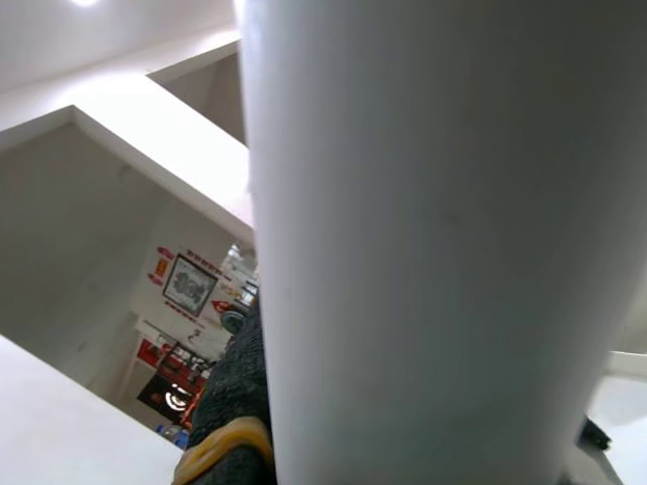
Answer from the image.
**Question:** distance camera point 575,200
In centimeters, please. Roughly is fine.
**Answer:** 5

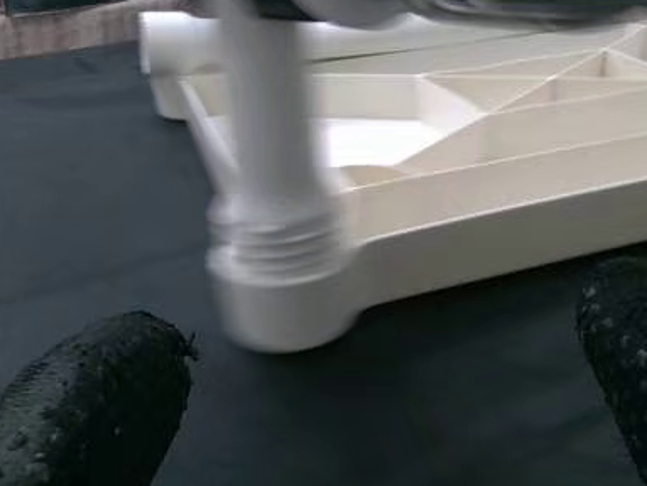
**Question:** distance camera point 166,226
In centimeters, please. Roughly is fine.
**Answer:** 39

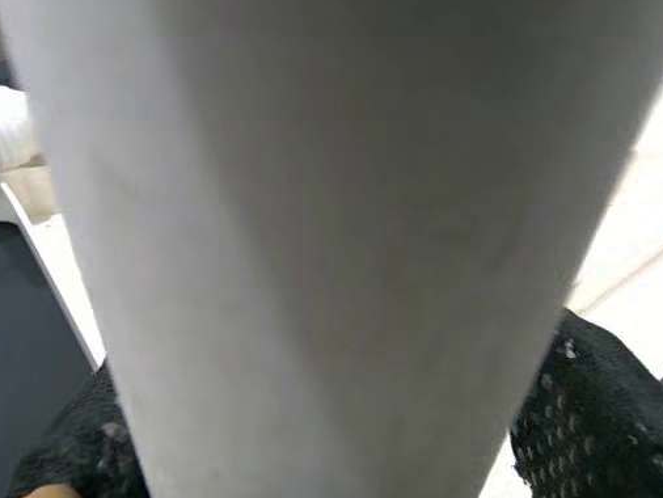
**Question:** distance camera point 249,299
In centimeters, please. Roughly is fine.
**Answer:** 5

